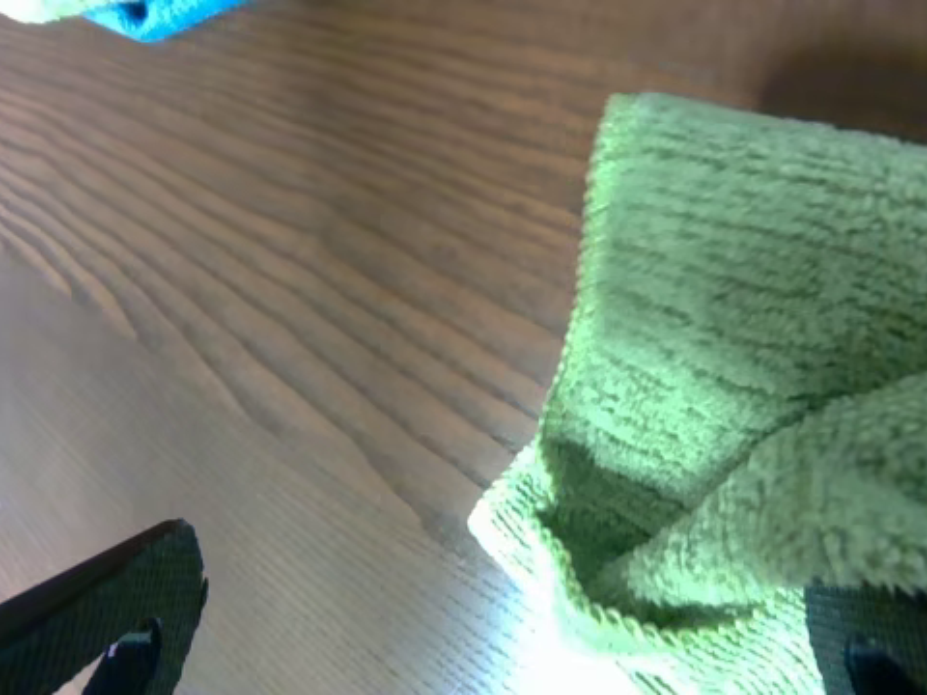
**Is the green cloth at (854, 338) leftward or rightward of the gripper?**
Right, judging by the image.

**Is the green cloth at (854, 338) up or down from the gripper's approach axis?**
Shift up.

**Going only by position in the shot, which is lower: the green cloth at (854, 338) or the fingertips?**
In the shot, the fingertips appear lower than the green cloth at (854, 338).

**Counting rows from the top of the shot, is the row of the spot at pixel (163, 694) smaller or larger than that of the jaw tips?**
The row number is larger for the spot at pixel (163, 694).

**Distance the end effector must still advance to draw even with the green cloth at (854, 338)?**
1.1 centimetres forward.

